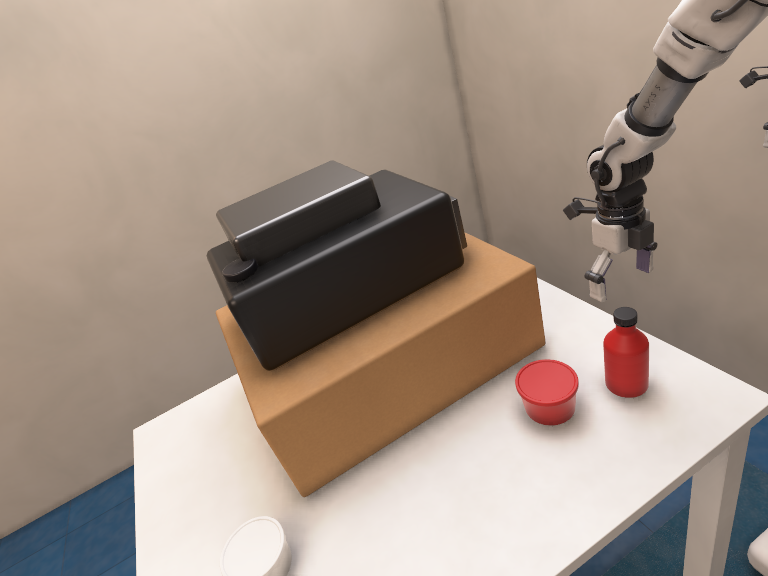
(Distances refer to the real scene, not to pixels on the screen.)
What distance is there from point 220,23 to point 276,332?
1407 millimetres

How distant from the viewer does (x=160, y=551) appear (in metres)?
0.923

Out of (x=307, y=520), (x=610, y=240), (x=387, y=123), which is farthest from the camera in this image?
(x=387, y=123)

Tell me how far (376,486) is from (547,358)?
18.08 inches

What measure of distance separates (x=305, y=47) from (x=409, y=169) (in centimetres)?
71.2

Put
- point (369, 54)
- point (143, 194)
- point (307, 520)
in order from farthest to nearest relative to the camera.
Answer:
1. point (369, 54)
2. point (143, 194)
3. point (307, 520)

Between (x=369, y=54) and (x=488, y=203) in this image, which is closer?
(x=369, y=54)

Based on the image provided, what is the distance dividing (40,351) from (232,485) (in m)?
1.364

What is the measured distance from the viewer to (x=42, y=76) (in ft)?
5.153

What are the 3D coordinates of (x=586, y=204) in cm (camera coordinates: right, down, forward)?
(80.2, -33.1, 188.5)

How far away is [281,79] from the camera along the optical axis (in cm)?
189.9

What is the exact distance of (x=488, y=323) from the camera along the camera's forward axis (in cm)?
97.0

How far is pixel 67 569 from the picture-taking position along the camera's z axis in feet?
6.104

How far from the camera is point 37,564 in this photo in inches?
75.67

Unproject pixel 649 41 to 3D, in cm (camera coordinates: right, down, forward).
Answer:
(75.8, -70.4, 135.9)

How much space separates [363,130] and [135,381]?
1500mm

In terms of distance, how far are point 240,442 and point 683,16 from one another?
1094 mm

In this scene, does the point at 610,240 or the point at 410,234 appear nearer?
the point at 610,240

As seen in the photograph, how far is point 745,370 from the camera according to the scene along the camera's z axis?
1.598 meters

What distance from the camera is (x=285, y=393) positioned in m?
0.861

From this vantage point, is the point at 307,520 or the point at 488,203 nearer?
the point at 307,520

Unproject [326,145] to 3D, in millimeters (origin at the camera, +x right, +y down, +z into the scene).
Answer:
(-251, -623, 2081)

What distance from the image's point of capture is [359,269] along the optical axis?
0.915 meters
